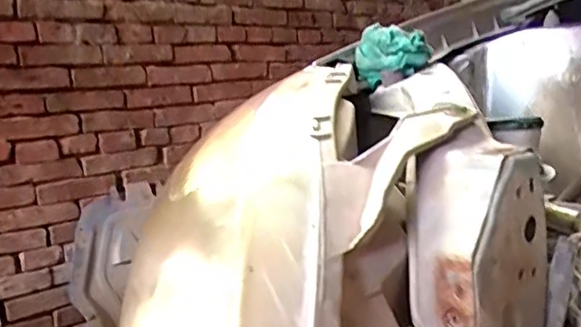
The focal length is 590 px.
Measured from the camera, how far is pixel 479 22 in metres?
0.79

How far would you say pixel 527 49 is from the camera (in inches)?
27.78

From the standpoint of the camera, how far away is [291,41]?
2.20 metres

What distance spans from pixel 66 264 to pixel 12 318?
204 mm

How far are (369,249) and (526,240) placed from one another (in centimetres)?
8.4

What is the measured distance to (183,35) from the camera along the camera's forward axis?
77.86 inches

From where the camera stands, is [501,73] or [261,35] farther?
[261,35]

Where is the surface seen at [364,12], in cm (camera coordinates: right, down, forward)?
(30.3, -62.1, 242.8)

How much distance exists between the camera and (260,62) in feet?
6.91

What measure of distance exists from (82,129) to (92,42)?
0.909ft

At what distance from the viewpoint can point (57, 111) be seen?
5.662 feet

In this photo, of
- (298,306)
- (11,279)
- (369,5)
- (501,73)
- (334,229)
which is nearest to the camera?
(298,306)

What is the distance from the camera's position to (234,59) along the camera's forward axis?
2074mm

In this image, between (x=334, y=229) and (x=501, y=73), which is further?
(x=501, y=73)

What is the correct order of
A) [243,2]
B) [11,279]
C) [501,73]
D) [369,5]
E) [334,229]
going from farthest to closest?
[369,5]
[243,2]
[11,279]
[501,73]
[334,229]

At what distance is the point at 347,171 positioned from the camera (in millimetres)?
334

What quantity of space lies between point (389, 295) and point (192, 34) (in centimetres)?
176.1

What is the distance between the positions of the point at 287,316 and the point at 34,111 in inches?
63.88

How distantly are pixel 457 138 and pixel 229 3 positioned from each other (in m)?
1.81

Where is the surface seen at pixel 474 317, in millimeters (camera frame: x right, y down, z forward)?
(90, 75, 287)

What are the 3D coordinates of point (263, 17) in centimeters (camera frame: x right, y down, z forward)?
(-9.9, -52.7, 213.9)

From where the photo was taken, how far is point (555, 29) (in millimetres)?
689
